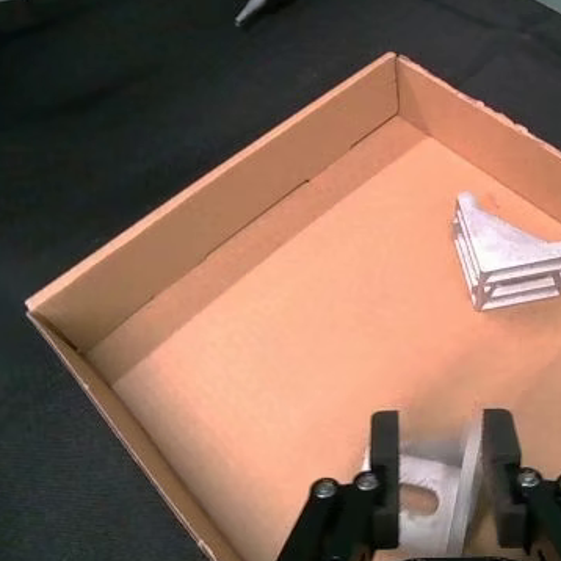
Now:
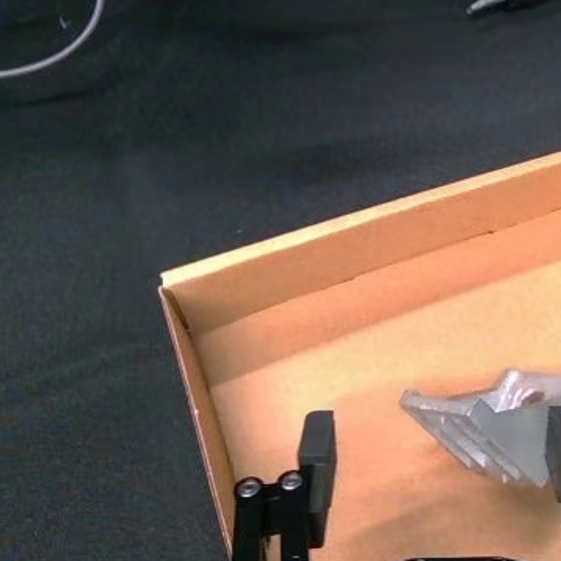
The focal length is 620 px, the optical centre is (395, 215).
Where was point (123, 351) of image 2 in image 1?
[26, 391]
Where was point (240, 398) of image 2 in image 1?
[139, 382]
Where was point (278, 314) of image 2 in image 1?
[150, 309]
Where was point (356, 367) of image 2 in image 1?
[228, 321]
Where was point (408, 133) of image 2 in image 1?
[217, 135]
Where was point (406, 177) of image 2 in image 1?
hidden
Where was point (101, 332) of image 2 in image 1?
[2, 385]
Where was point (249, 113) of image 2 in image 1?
[77, 171]
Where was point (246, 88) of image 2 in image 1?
[67, 153]
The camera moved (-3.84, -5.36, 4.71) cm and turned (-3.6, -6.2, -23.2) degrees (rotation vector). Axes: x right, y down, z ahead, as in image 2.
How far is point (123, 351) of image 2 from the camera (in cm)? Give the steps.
Same point in image 1: (26, 391)
Lens distortion: small
Without the rotation = (26, 391) rotated by (3.6, 6.2, 23.2) degrees = (84, 206)
Parallax in y = 206 - 351 = -145 px
Pixels from centre = 206 - 215 = -9 px
Depth = (focal length * move down - pixels from centre * move ahead) / parallax = (620 * (-5.36) - (-9) * 4.71) / (-145) = (-3323.2 - (-42.39)) / (-145) = -3280.81 / (-145) = 22.6 cm
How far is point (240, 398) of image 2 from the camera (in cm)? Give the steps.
Same point in image 1: (139, 382)
Lens distortion: small
Without the rotation = (139, 382) rotated by (3.6, 6.2, 23.2) degrees = (180, 241)
Parallax in y = 241 - 398 = -157 px
Pixels from centre = 241 - 215 = 26 px
Depth = (focal length * move down - pixels from centre * move ahead) / parallax = (620 * (-5.36) - 26 * 4.71) / (-157) = (-3323.2 - 122.46) / (-157) = -3445.66 / (-157) = 21.9 cm
